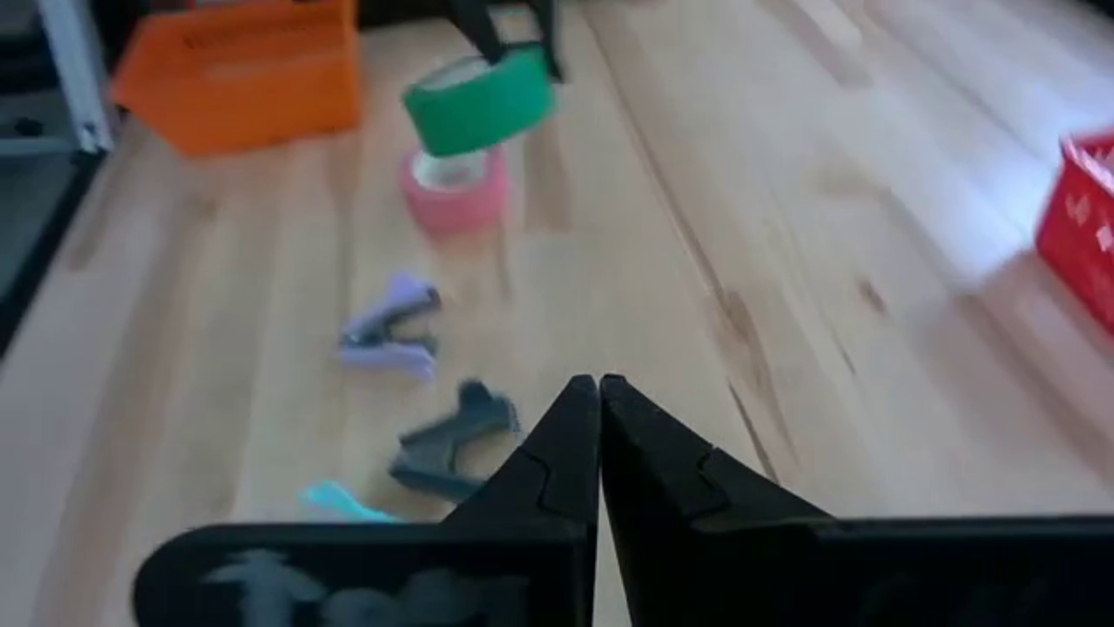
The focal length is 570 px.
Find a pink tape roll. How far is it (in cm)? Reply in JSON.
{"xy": [458, 185], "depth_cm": 32.4}
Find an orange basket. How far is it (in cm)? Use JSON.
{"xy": [237, 77], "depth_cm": 35.8}
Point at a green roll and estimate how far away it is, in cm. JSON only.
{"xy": [477, 101], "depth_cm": 19.9}
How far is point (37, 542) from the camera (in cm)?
23.8
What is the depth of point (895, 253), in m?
0.291
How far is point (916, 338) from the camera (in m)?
0.259
